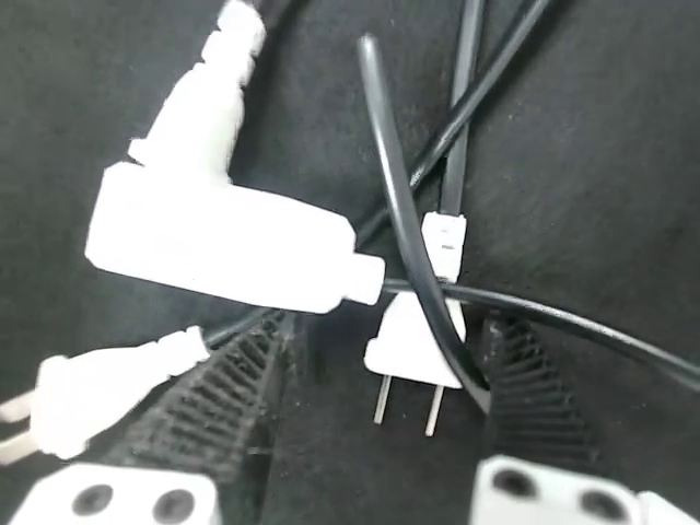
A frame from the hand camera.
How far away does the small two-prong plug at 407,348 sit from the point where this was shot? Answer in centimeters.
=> Depth: 11.5 cm.
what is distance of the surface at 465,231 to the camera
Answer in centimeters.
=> The depth is 11.9 cm.
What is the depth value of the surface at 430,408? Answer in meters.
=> Looks like 0.128 m.
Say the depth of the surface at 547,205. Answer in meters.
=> Depth: 0.118 m.
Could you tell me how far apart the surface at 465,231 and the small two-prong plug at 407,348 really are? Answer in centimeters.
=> ~3.1 cm
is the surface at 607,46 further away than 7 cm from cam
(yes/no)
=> Yes
